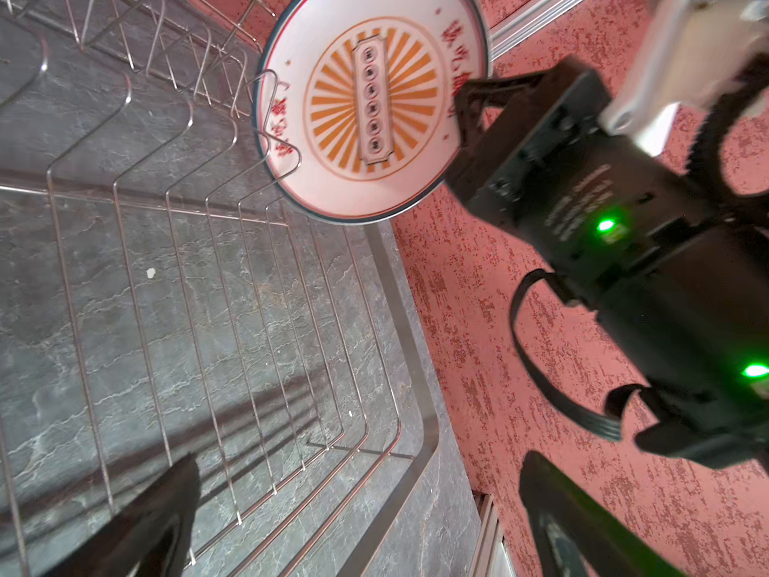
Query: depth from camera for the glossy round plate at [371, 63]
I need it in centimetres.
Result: About 24.3 centimetres.
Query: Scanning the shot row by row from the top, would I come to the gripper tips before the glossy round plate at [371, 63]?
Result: No.
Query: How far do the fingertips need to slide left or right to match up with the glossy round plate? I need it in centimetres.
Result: Right 0.9 centimetres.
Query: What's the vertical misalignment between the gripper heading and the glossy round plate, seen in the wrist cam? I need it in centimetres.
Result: Up 11.8 centimetres.
